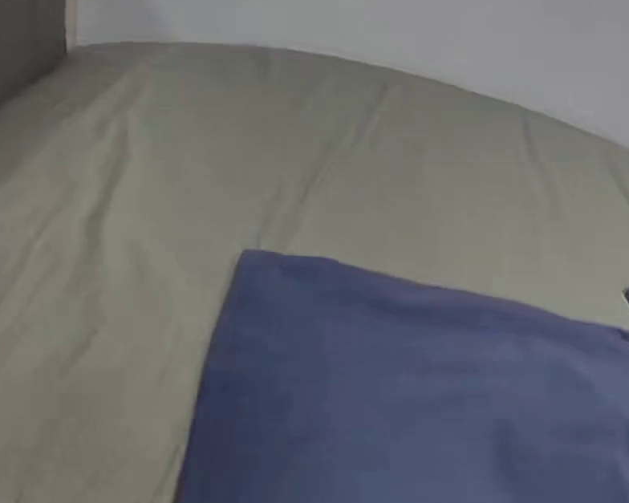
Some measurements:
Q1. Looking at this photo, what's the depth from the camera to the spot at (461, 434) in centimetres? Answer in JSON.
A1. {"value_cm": 29.7}

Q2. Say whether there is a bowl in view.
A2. No, there isn't.

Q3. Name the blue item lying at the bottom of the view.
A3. A piece of cloth.

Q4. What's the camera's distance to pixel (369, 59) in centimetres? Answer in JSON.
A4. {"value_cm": 96.4}

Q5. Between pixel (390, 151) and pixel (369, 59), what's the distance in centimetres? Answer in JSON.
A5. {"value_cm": 43.8}

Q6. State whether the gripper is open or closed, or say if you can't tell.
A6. Can't tell; the gripper isn't clearly visible.

